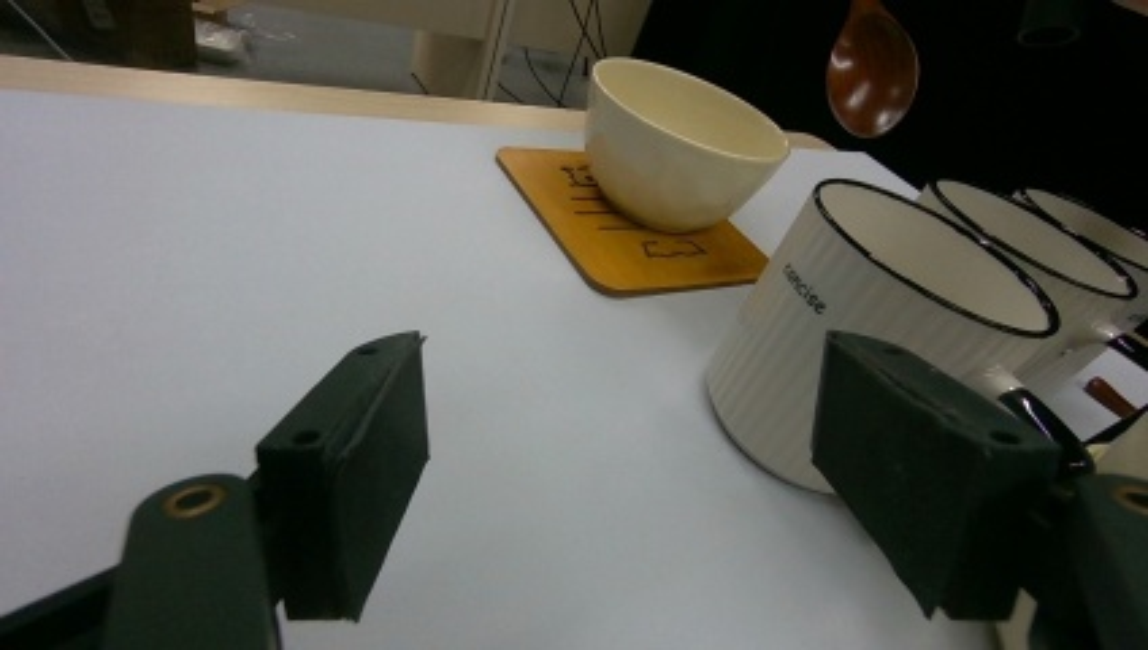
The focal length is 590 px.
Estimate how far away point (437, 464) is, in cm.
18.8
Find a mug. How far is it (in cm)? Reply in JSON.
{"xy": [886, 274], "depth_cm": 17.5}
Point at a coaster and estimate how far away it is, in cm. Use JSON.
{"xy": [632, 261], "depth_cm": 31.0}
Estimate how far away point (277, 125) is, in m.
0.310
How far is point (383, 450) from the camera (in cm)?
8.0
